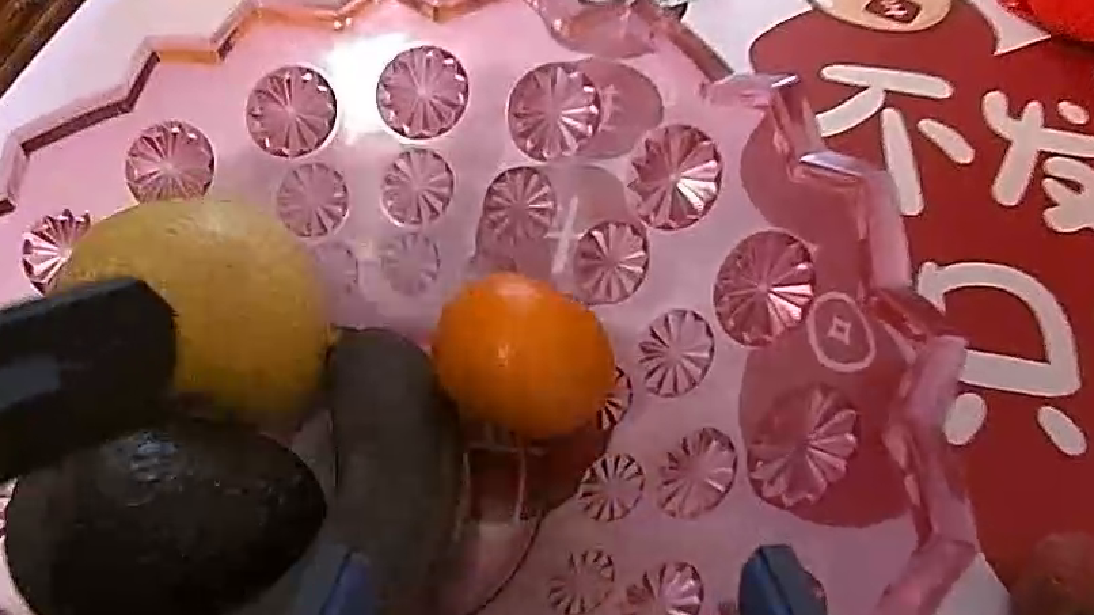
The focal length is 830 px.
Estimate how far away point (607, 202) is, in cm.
23.4
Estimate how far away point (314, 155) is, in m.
0.252
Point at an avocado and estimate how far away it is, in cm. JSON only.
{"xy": [147, 535], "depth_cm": 16.0}
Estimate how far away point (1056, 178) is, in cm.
27.5
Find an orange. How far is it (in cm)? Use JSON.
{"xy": [517, 350], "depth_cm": 19.4}
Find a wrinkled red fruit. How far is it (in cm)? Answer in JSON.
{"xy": [1067, 589], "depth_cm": 17.3}
